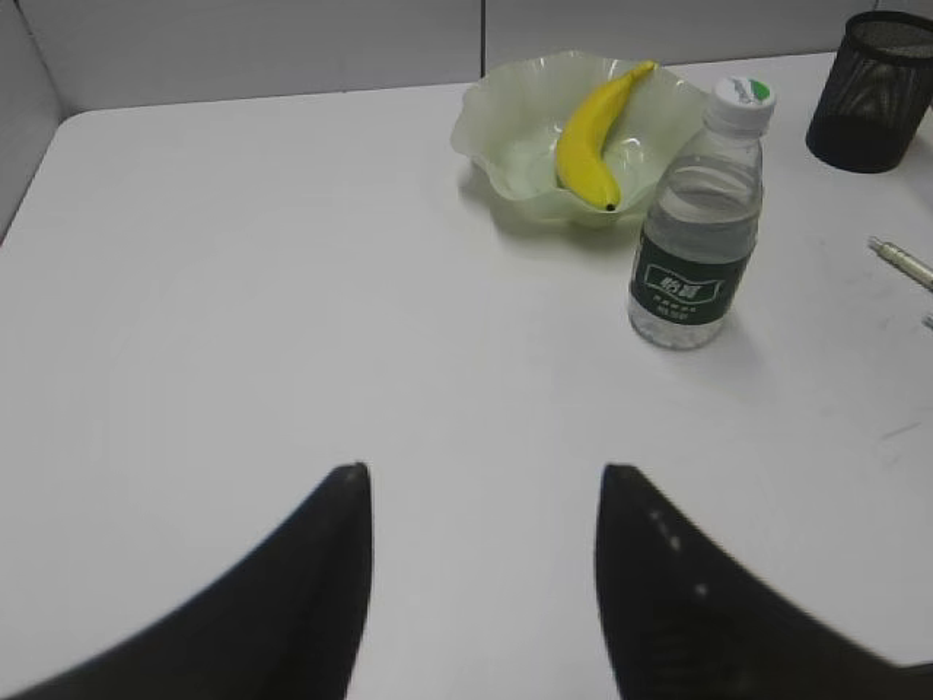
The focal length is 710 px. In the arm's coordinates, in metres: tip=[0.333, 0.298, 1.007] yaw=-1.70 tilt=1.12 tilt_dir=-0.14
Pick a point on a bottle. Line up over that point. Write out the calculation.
Bottle: pixel (699, 248)
Spot straight below the gripper: below the picture
Offset right in the picture ≈ 0.130 m
Offset up in the picture ≈ 0.247 m
Picture right, in the arm's axes = (cos(yaw), sin(yaw)) = (cos(-1.70), sin(-1.70)) = (-0.129, -0.992)
Picture up, in the arm's axes = (-sin(yaw), cos(yaw)) = (0.992, -0.129)
Move = offset right × picture right + offset up × picture up = 0.130 × (-0.129, -0.992) + 0.247 × (0.992, -0.129) = (0.228, -0.161) m
Target = tip + move = (0.333, 0.298) + (0.228, -0.161) = (0.561, 0.137) m
Distance to move = √(0.228² + (-0.161)²) = 0.279 m
Already lined up (within 0.02 m)? 0.279 ≥ 0.02, so no
